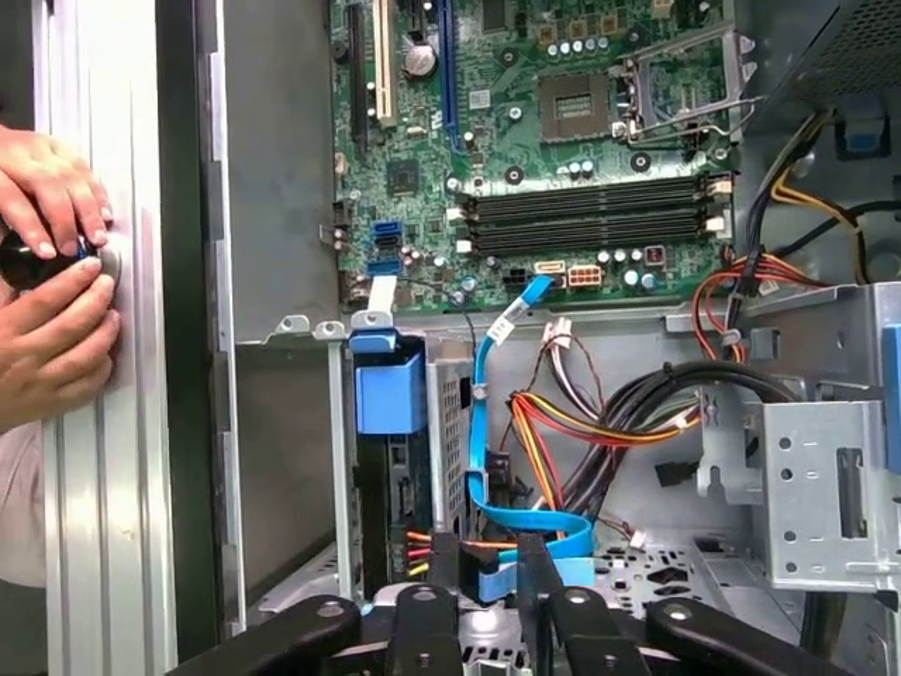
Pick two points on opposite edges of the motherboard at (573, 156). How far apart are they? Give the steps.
Real span: about 24.6 cm
Opposite edges: (335, 156), (734, 156)
Span in pixels = 734 - 335 = 399 px
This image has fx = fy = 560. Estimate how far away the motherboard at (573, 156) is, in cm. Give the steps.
Distance = focal length * real span / span in pixels = 560 * 24.6 / 399 = 34.5 cm
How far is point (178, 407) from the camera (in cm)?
21.9
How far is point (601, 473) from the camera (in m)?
0.287
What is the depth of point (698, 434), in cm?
33.4
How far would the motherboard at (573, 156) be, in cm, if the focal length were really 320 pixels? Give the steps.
Distance = focal length * real span / span in pixels = 320 * 24.6 / 399 = 19.7 cm
